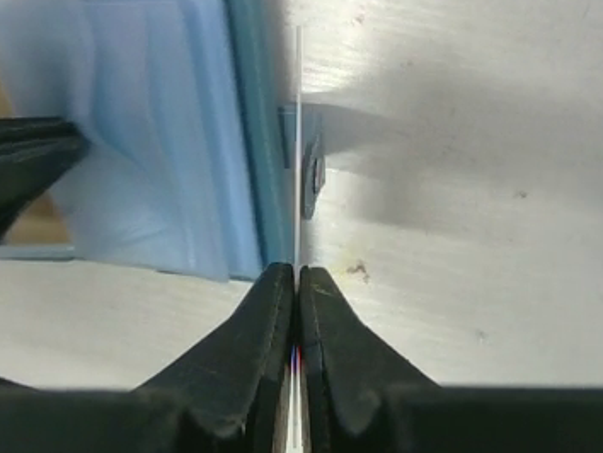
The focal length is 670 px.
Input: Which of the point at (174,322) and the point at (598,392) is the camera farther from? Tell me briefly.
Output: The point at (174,322) is more distant.
Input: Is the camera more than 50 cm away from the point at (399,314)?
Output: Nope.
Input: Straight-line distance, the point at (583,12) to the point at (399,314)? Use cm. Tell me briefly.
Output: About 11 cm, straight-line.
Input: As seen in the photo, which lies farther from the camera: the point at (264,183) or the point at (583,12)? Tell me briefly.
Output: That's the point at (264,183).
Input: how about the point at (358,261), is it farther than 50 cm from the camera
Output: Nope.
Input: At what distance from the camera does the point at (222,53) appear? Use cm. Tell me briefly.
Output: It's about 20 cm away.
Input: Estimate, in the real 3D scene, the distance from the point at (174,322) to the point at (358,261). Use cm. Tell me briefly.
Output: I get 8 cm.
